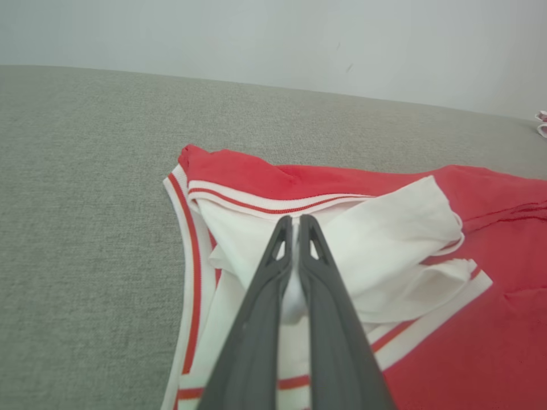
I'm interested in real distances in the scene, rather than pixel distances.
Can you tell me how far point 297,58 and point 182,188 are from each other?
0.443 meters

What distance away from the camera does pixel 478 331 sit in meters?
0.136

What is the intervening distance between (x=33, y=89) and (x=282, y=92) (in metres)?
0.258

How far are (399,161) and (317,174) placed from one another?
101mm

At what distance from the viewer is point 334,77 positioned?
554mm

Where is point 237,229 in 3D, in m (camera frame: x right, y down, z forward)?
(-0.018, 0.012, 0.142)

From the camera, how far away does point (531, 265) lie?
17.7 centimetres

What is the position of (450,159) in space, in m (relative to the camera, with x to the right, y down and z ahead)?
(0.181, -0.047, 0.269)

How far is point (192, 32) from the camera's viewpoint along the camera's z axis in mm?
473

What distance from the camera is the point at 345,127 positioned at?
0.954 feet

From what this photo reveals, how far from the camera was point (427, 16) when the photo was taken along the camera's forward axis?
1.649ft

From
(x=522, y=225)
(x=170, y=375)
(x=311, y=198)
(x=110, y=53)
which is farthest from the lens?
(x=110, y=53)

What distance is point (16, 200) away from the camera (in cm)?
16.3

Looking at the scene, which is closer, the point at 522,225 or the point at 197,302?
the point at 197,302

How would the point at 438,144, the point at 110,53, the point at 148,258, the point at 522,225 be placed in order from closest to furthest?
the point at 148,258
the point at 522,225
the point at 438,144
the point at 110,53

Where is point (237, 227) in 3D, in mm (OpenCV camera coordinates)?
(-18, 12, 143)

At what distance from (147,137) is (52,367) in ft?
0.536

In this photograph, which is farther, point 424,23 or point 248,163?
point 424,23

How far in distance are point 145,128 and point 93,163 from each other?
5.6 centimetres

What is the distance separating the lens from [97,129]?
223 millimetres

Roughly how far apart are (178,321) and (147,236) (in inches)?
2.07

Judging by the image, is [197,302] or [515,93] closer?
[197,302]

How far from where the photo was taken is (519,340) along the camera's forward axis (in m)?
0.136
